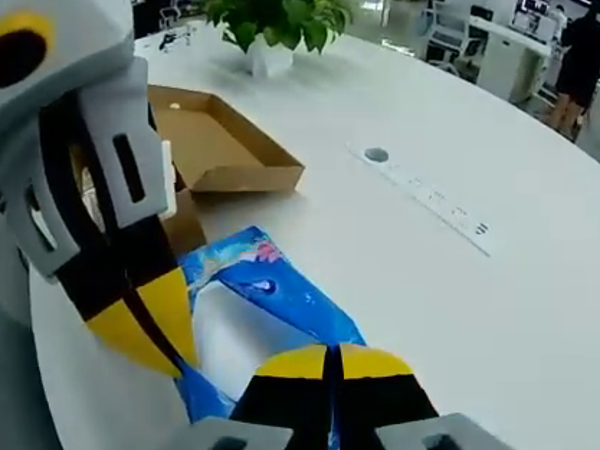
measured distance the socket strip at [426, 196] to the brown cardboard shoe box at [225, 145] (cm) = 32.2
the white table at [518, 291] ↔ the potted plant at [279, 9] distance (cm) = 72.1
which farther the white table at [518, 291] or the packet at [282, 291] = white table
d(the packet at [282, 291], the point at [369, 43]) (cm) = 115.2
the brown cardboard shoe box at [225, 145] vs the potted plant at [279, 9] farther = potted plant
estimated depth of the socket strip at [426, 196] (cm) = 42.2
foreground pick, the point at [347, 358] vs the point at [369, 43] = point at [347, 358]
